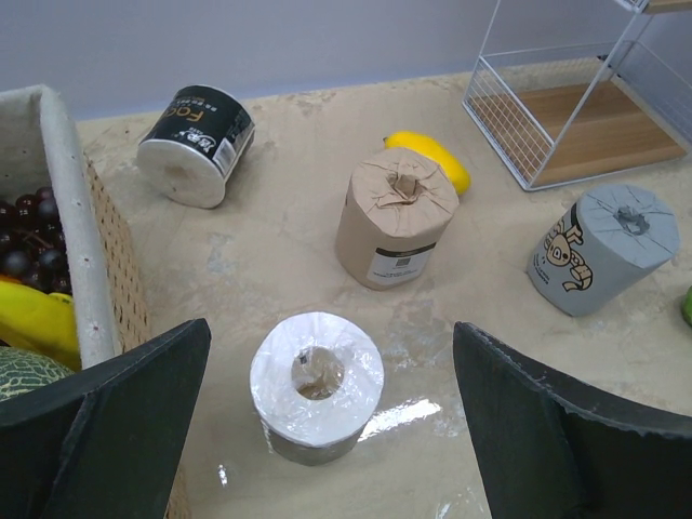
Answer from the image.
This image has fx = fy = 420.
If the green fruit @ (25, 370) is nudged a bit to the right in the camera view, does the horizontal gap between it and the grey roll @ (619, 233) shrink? Yes
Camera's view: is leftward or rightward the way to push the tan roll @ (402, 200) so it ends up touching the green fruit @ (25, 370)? Leftward
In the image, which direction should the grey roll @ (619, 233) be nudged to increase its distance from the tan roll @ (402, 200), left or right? Right
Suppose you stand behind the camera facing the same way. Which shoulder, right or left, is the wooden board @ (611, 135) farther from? Left
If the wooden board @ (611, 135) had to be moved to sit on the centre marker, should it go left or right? Left
